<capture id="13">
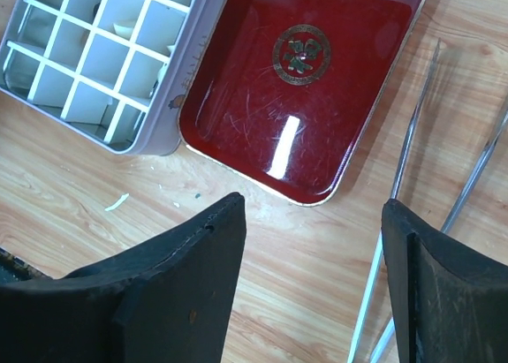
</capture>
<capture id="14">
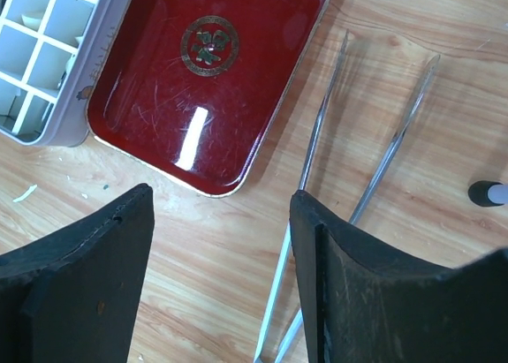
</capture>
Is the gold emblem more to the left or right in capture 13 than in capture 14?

Right.

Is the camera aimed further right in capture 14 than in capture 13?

Yes.

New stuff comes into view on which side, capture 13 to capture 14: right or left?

Right.

